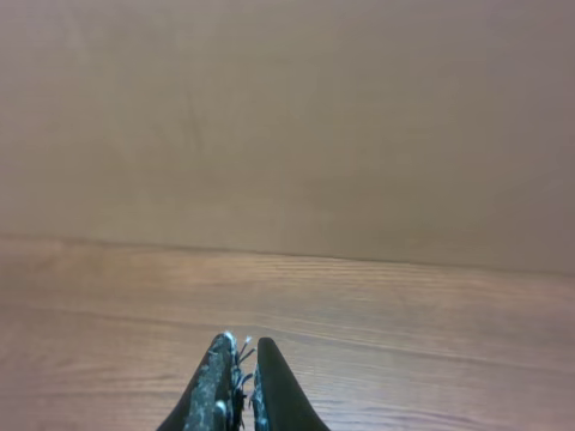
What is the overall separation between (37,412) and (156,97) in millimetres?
522

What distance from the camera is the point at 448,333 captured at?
25.04 inches

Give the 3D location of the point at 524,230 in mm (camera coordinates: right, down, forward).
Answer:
(371, 24, 645)

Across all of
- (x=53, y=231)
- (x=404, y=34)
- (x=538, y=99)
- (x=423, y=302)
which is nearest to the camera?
(x=404, y=34)

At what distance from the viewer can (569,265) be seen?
0.688m

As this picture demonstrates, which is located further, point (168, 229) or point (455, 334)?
point (168, 229)

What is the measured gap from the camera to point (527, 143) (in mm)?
531

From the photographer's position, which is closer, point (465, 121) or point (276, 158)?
point (465, 121)

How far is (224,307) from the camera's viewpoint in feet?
2.260

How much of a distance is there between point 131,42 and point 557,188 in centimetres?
61.9

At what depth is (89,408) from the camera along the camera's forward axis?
575mm

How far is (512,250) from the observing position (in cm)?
67.9

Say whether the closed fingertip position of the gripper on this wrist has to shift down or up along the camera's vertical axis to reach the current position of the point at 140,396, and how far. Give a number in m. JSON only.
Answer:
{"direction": "down", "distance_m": 0.248}

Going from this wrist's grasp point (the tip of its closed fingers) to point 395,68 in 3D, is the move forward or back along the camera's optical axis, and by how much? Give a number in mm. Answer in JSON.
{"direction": "forward", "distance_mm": 384}

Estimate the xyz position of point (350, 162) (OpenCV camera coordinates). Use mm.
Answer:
(92, -79, 587)

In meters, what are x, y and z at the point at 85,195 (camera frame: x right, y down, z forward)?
(-0.390, -0.038, 0.717)

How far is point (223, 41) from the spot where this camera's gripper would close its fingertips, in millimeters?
462

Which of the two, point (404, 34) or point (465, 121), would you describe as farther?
point (465, 121)

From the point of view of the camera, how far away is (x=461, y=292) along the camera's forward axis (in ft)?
2.246

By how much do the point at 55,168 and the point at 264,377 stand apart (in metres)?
0.743

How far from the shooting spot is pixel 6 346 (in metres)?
0.653

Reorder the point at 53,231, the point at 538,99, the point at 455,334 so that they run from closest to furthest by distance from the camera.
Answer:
the point at 538,99 → the point at 455,334 → the point at 53,231

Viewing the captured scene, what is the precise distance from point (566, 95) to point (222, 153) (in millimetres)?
447

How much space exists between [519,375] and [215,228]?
53.5 cm

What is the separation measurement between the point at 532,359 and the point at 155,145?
0.657 m

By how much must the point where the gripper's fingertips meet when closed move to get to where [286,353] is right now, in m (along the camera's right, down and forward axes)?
(0.007, 0.187, 0.530)

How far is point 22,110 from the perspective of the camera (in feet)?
1.929
